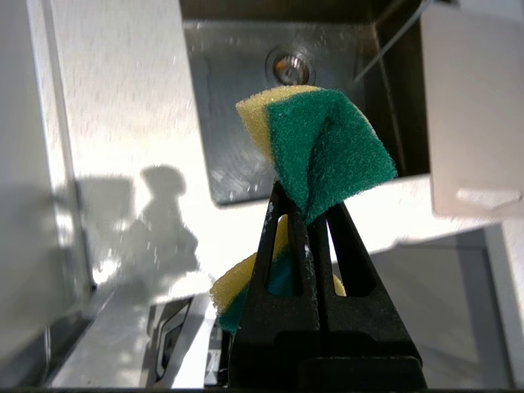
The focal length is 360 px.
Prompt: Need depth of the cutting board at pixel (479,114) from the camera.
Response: 24.5 inches.

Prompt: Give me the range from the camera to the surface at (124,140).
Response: 18.0 inches.

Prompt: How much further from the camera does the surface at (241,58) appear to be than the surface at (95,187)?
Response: 12.0 inches.

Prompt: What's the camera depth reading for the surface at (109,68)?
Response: 18.1 inches.

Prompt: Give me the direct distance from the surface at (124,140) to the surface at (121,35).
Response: 5.5 inches.

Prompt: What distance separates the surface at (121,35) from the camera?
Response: 18.4 inches.

